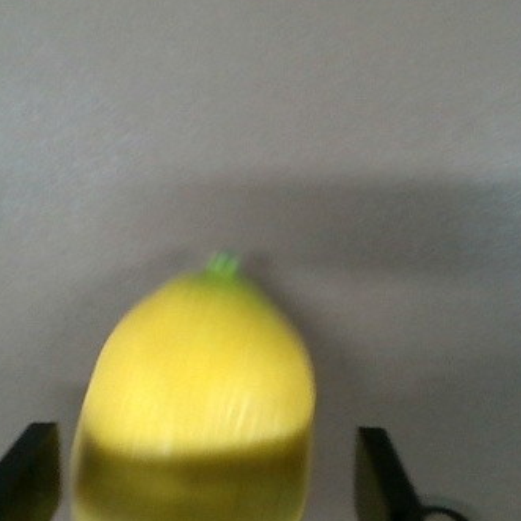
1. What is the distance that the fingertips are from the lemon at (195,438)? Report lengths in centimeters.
~2.3 cm
